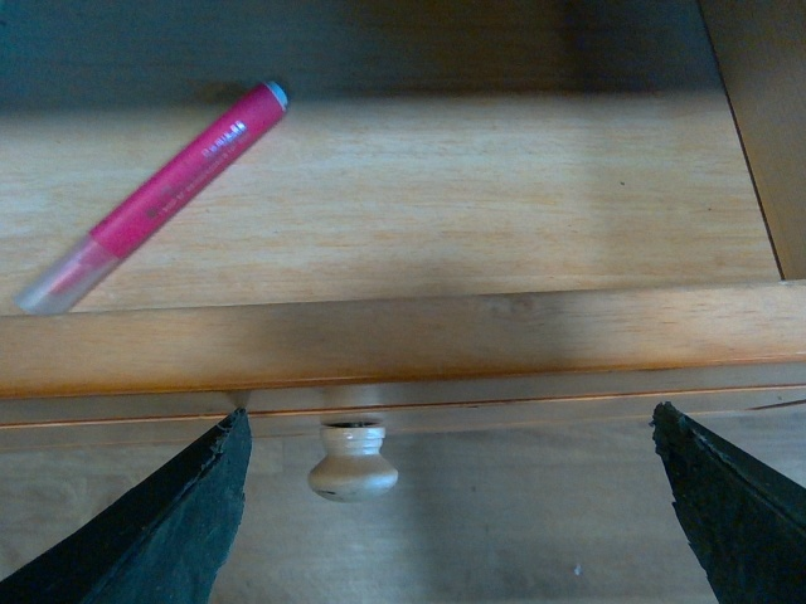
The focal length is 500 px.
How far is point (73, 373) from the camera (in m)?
0.088
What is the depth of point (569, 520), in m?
0.444
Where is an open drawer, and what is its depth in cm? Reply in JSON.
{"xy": [416, 341], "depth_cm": 8.6}
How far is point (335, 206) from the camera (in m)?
0.204
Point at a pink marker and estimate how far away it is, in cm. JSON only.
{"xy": [165, 189], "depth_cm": 19.6}
